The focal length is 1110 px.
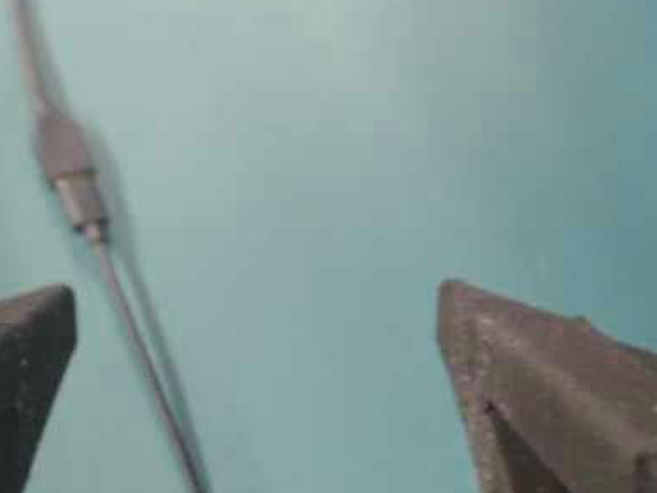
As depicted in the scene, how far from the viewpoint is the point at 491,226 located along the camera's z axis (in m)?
0.393

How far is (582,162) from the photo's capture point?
1.335 ft

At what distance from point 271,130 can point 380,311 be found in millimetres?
82

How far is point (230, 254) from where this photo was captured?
1.255 ft

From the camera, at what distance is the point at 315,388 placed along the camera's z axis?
36.0cm

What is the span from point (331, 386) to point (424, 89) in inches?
4.93

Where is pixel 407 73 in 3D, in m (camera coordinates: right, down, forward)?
(0.030, -0.065, 0.423)

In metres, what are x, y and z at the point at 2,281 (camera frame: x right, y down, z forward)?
(-0.110, 0.012, 0.368)

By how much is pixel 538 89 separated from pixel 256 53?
107 mm

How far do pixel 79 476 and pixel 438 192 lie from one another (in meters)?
0.160

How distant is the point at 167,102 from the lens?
40.9cm

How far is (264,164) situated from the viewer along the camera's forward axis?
401 mm

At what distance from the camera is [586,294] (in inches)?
15.04

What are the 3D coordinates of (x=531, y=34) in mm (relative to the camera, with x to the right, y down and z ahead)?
(78, -81, 434)

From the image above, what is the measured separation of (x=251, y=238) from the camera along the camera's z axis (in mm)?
386

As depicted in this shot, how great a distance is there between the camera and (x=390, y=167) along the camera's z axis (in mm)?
404

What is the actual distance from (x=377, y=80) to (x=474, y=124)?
4.0 cm

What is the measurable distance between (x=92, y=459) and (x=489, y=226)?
0.158 metres
